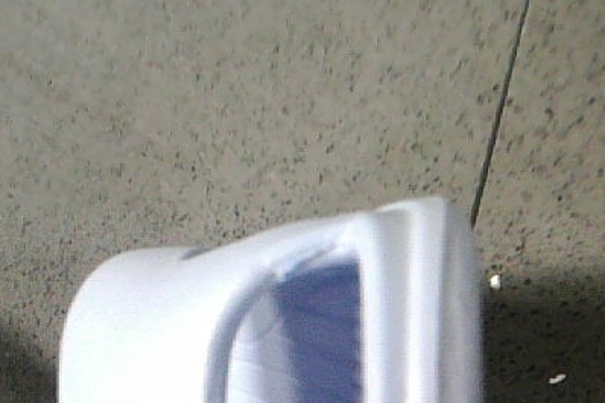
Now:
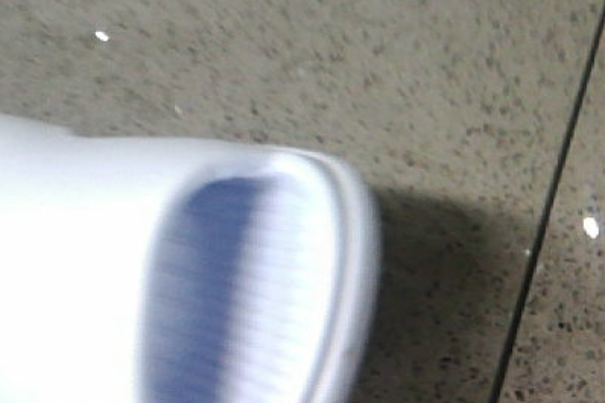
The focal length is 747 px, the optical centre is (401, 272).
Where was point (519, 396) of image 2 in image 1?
out of view
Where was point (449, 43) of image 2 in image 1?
[383, 131]
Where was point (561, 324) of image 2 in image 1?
hidden
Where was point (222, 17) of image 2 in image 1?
[215, 131]
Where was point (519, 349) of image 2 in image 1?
hidden
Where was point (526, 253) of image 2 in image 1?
hidden
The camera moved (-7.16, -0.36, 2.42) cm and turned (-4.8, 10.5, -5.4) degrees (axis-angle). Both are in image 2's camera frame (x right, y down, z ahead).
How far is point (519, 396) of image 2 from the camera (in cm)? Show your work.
In image 1: out of view, so can't triangulate
Depth by eye ≈ 22.2 cm
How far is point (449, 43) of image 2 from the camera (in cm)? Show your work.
In image 1: (383, 131)
Lens distortion: small
Without the rotation = (383, 131) rotated by (4.8, -10.5, 5.4) degrees = (259, 54)
Disparity in x = 259 - 449 = -190 px
Pixels from centre = 259 - 401 = -142 px
Depth = (focal length × move right - pixels from centre × move ahead) / disparity = (747 × (-7.16) - (-142) × 2.42) / (-190) = (-5348.52 - (-343.64)) / (-190) = -5004.88 / (-190) = 26.3 cm
